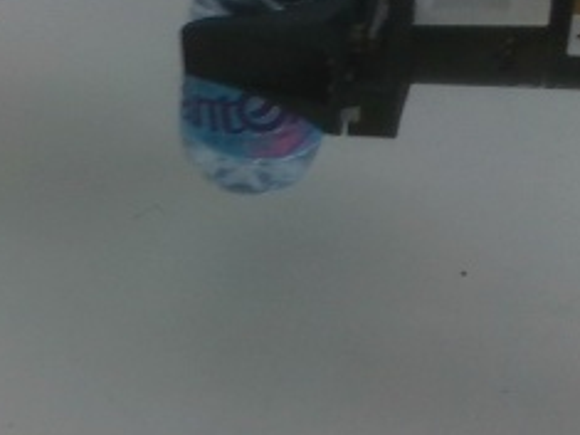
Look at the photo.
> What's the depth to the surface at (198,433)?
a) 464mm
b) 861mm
a)
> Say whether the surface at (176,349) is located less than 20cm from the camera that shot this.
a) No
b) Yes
a)
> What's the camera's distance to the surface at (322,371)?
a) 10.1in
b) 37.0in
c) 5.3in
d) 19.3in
d)
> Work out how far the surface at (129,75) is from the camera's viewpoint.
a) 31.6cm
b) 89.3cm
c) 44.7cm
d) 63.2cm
d)
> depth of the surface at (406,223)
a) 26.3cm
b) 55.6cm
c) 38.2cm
b)
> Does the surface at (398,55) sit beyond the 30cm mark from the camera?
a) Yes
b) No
a)
